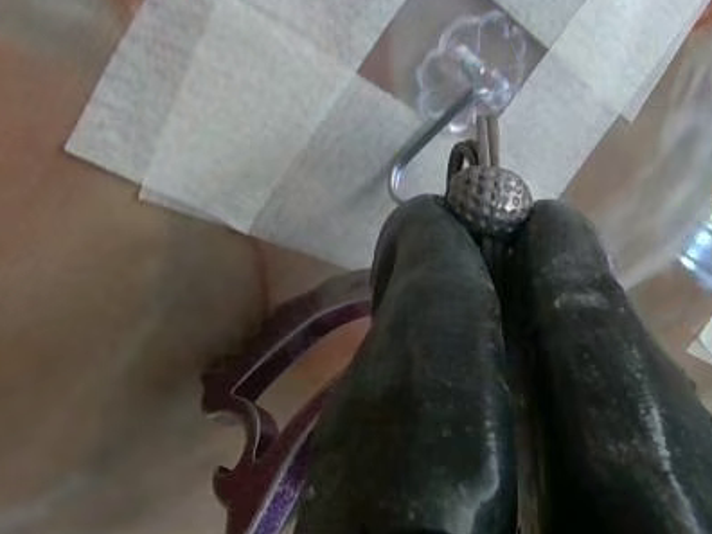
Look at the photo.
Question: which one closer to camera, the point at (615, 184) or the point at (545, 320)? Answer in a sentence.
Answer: Looking at the point at (615, 184) and the point at (545, 320), the camera sits closer to the point at (545, 320).

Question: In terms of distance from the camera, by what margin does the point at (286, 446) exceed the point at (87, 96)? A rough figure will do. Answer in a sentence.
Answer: Relative to the camera, the point at (286, 446) is deeper than the point at (87, 96) by 1 inch.

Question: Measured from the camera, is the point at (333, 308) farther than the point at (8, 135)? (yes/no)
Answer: Yes.

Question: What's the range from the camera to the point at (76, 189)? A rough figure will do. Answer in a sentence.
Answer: From the viewpoint of this photo, the point at (76, 189) is 4 inches away.

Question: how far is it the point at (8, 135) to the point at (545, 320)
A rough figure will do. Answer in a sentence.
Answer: As the crow flies, the point at (8, 135) to the point at (545, 320) is 3 inches.

